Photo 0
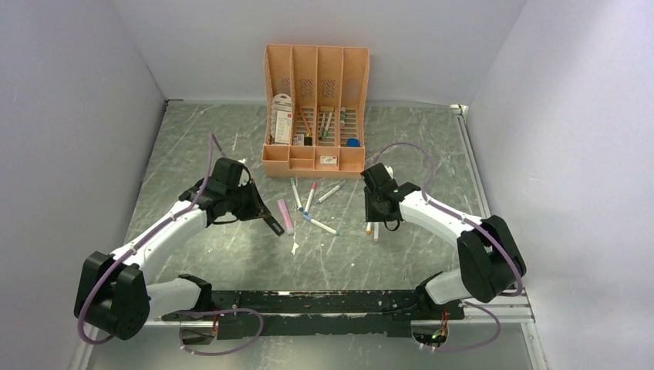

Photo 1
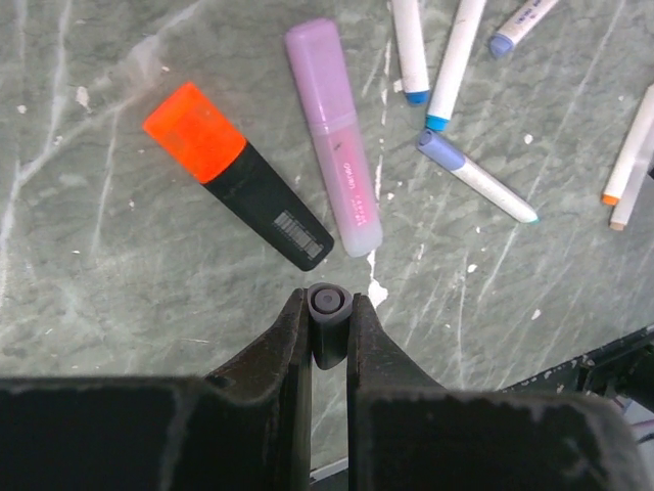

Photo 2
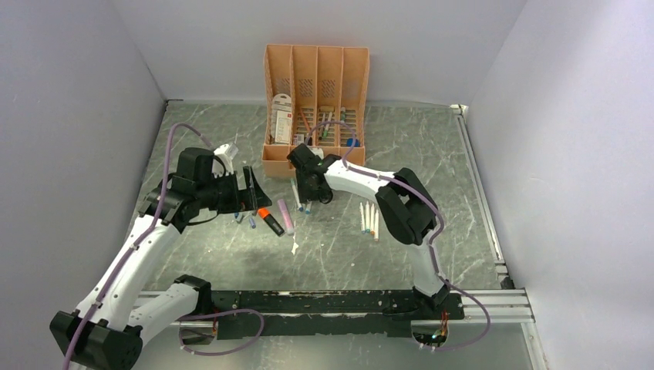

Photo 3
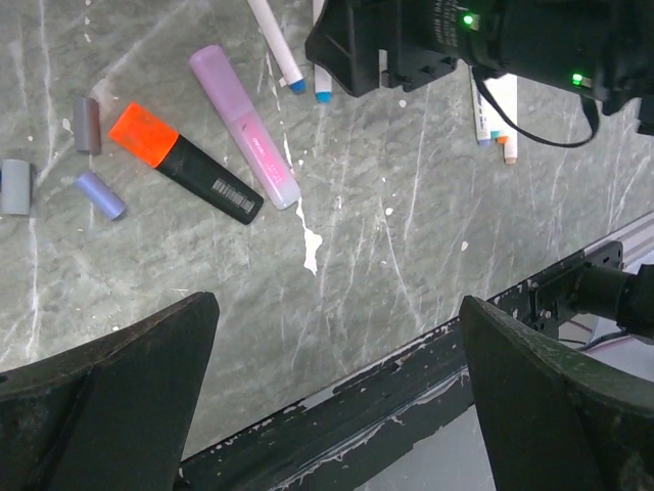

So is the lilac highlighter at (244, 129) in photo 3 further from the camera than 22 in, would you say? Nope
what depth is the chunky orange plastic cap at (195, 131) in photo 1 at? Around 7.0 in
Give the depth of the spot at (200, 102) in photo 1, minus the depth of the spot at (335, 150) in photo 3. -7.2 in
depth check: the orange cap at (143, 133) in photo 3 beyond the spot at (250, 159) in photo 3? Nope
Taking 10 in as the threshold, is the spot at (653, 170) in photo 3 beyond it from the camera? Yep
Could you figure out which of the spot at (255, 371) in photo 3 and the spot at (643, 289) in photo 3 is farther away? The spot at (643, 289) in photo 3
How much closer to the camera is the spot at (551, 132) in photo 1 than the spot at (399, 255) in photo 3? 4.6 in
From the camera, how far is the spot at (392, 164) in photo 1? Around 9.7 in
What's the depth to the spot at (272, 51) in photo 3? Around 12.5 in
